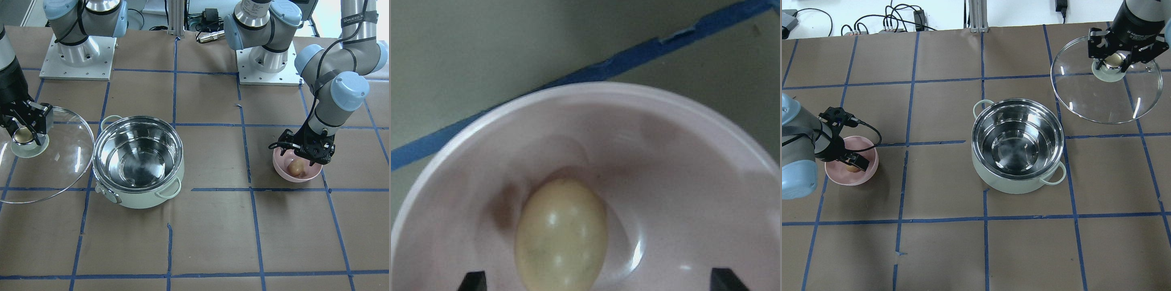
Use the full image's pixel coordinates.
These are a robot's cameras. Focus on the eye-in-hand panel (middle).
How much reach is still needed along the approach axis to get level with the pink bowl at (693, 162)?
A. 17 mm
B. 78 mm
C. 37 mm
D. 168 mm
A. 17 mm
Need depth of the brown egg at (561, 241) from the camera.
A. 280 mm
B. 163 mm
B. 163 mm
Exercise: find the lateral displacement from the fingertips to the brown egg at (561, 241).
15 mm left
